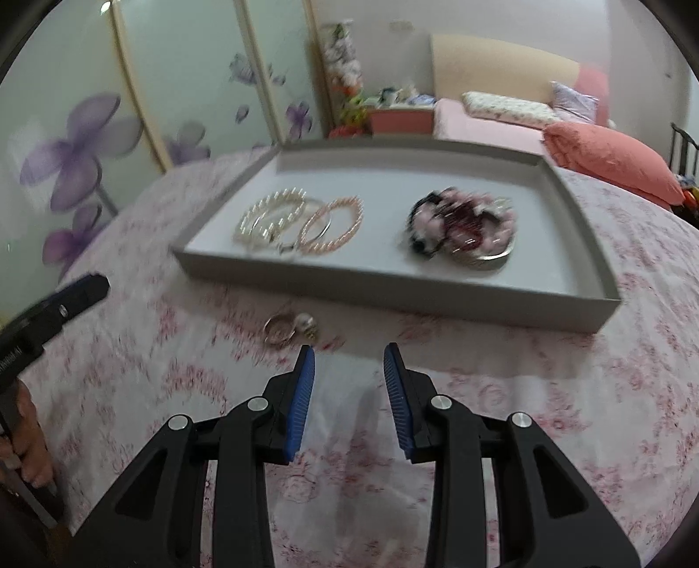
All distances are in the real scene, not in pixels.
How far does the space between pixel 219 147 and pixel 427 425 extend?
52.69 inches

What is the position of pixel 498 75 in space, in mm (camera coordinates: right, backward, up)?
(1068, -1284, 1497)

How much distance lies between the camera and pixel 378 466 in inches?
4.05

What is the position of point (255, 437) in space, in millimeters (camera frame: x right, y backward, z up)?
(-27, -65, -44)

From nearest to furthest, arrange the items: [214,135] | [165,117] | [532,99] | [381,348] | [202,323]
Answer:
[381,348] → [202,323] → [165,117] → [214,135] → [532,99]

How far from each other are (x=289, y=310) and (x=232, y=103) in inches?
53.47

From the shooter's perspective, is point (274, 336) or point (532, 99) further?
point (532, 99)

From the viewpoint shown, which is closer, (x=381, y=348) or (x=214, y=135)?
(x=381, y=348)

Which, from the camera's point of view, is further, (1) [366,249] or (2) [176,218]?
(2) [176,218]

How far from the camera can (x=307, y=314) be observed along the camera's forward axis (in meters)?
0.167

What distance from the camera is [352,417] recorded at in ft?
0.398

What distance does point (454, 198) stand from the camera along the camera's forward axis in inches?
8.05

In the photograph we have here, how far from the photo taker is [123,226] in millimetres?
341

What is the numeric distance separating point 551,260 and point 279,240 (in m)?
0.219

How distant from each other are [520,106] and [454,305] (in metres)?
1.910

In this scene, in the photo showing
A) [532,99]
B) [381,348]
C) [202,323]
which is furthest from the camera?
[532,99]

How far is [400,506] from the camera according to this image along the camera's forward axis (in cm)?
8.8

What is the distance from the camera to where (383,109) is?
1.575 meters

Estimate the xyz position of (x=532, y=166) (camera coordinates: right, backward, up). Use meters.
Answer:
(0.201, -0.227, 0.129)

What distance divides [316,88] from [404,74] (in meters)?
0.691

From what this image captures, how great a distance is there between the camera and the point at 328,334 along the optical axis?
6.11 inches

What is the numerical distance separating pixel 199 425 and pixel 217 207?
0.221 metres

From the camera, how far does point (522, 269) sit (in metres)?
0.163
